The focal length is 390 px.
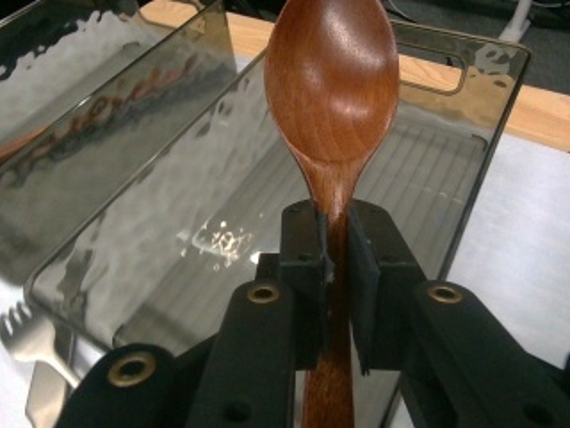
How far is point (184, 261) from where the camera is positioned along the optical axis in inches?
9.91

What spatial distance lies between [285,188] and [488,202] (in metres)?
0.14

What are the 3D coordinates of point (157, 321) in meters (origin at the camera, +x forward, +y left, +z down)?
(0.230, 0.075, 0.064)

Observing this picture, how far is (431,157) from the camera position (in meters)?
0.28

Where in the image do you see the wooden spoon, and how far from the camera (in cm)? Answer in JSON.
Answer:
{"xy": [335, 91], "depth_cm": 10.0}

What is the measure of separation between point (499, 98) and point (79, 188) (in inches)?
11.33

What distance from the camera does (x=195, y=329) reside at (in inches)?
8.85

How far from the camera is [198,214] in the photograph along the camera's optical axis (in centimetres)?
25.8

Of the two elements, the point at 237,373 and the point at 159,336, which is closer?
the point at 237,373

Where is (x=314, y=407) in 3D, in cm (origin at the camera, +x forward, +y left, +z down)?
(8.6, -0.7, 4.3)

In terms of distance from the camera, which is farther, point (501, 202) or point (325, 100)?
point (501, 202)

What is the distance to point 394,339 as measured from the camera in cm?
7.7

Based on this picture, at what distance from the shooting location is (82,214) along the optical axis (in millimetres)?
273

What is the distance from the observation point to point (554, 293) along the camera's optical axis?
215mm

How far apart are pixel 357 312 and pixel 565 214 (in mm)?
228

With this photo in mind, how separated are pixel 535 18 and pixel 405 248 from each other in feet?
5.98

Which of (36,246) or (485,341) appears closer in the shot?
(485,341)

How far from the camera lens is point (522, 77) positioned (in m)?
0.21
